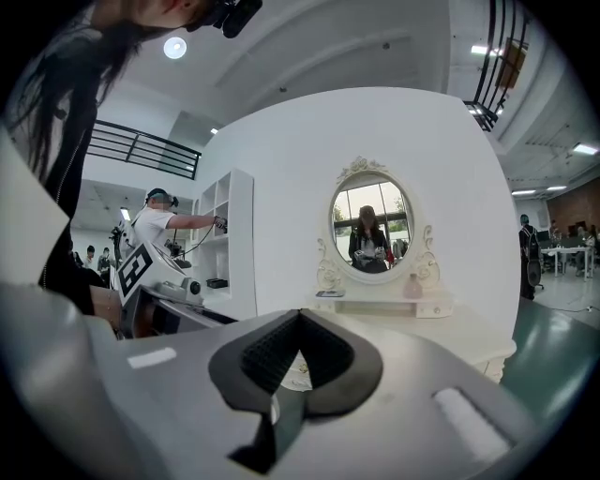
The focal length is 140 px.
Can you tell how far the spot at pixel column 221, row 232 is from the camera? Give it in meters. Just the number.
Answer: 1.23
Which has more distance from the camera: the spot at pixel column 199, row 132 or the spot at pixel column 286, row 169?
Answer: spot at pixel column 199, row 132
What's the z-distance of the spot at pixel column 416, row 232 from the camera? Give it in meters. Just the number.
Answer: 0.57
